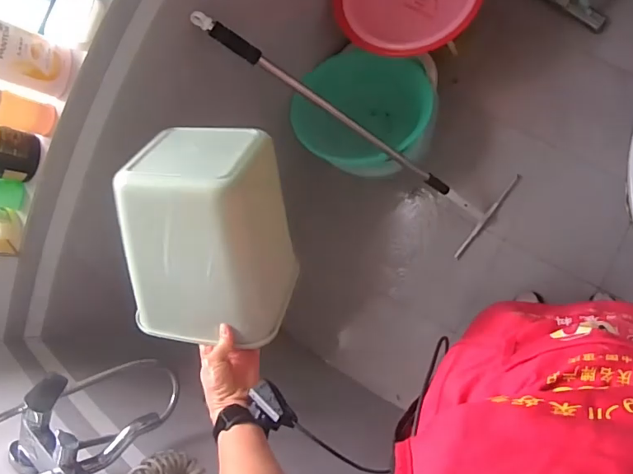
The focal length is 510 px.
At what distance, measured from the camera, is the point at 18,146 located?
0.748 metres

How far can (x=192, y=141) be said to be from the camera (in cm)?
63.5

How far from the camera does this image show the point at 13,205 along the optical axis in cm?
80.3

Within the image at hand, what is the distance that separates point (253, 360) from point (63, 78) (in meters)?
0.562

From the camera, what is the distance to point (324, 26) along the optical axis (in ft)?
3.835

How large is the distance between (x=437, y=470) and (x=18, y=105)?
79.0 cm

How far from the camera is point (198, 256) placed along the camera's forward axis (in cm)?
61.1

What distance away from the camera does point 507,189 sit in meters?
1.322

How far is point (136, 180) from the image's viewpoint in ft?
1.942

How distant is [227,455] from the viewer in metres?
0.528

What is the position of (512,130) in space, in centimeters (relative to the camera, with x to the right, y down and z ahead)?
(55.1, -30.1, 134.0)

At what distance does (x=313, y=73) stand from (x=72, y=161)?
0.703 metres

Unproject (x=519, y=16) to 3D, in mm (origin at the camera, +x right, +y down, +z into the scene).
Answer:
(582, -649, 1307)

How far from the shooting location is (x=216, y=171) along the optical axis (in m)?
0.591

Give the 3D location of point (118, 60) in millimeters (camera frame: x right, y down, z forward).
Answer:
(-353, -292, 798)
